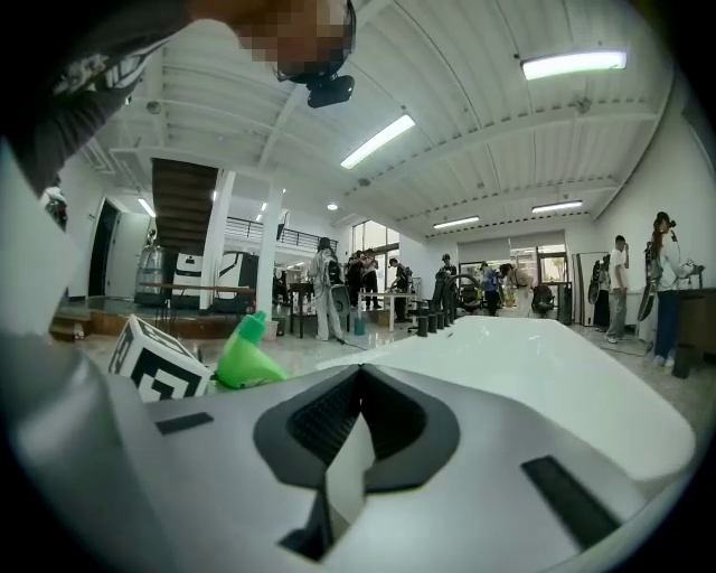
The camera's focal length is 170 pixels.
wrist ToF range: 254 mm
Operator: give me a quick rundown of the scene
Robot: Fisheye view over a grey gripper with black pads, looking out into a big white room with a ribbed ceiling and strip lights. A white surface, a green container and a black-and-white marker cube are close by. Several people are standing around in the background, and someone is leaning in at the top left.
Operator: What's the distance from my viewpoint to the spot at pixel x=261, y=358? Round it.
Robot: 0.2 metres
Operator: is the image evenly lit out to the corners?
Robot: No, the corners are black.
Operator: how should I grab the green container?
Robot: Gently around its body, keeping it upright.
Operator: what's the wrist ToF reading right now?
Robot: 254 mm
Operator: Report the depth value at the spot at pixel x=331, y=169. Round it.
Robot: 2.8 metres
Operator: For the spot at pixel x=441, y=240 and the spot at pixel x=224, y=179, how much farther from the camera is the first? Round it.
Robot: 3.1 metres
